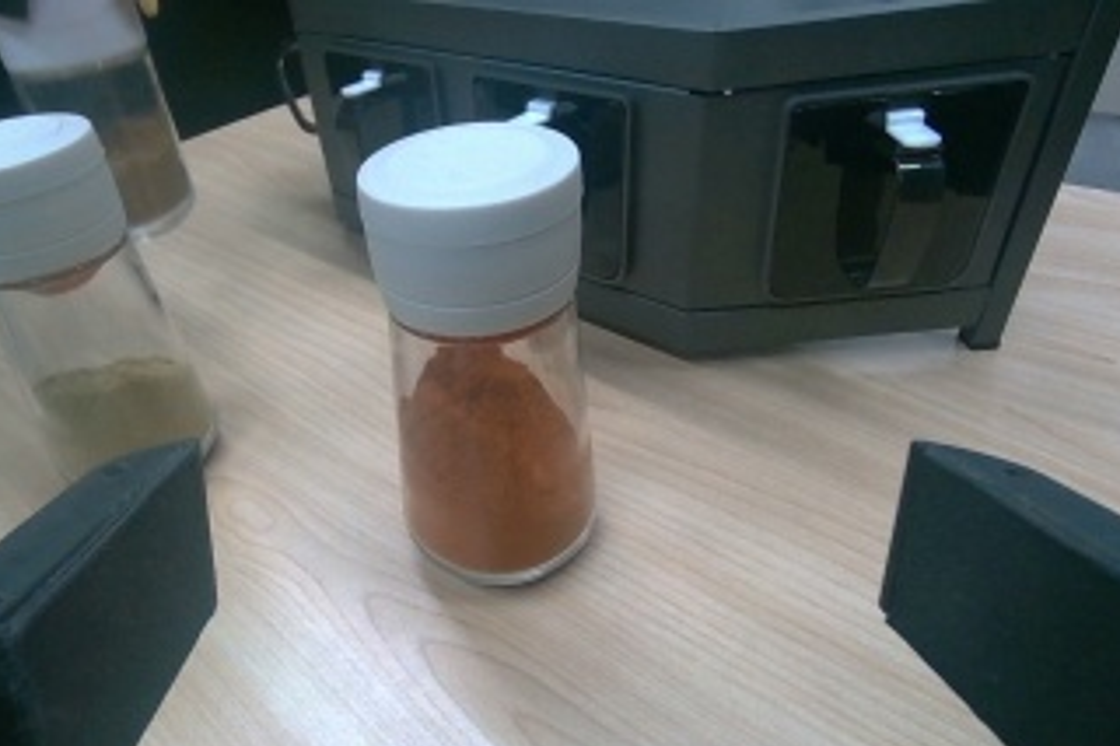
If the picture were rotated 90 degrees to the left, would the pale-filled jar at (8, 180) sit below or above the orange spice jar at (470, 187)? below
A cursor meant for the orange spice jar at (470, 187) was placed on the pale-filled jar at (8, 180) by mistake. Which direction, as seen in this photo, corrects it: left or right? right
